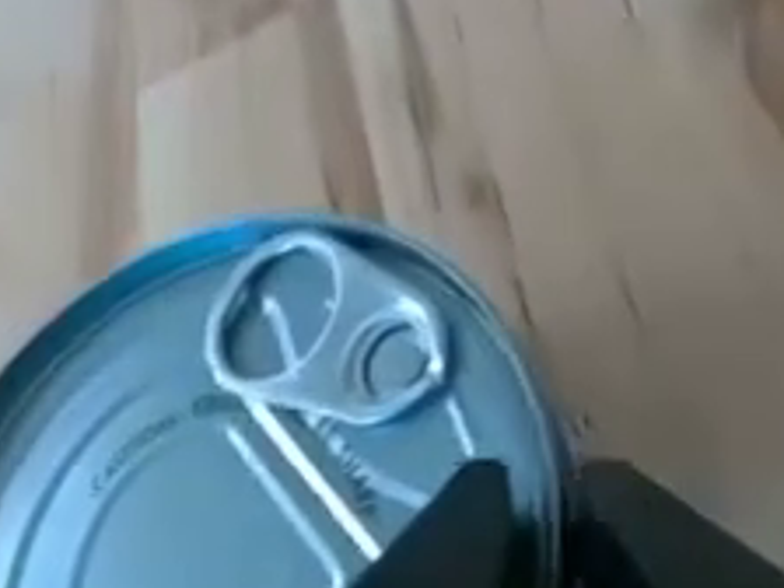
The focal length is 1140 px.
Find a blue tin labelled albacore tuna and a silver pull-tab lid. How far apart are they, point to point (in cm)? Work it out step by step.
Blue tin labelled albacore tuna: pixel (222, 432), depth ~ 13.0 cm
Silver pull-tab lid: pixel (330, 383), depth ~ 12.6 cm
Offset across the image ~ 1.4 cm
Depth offset = 13.0 - 12.6 = 0.4 cm
Straight-line distance = sqrt(offset across the image**2 + depth offset**2) = sqrt(1.4**2 + 0.4**2) = 1.5 cm
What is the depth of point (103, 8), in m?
0.234
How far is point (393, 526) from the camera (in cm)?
11.8
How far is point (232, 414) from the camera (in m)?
0.130
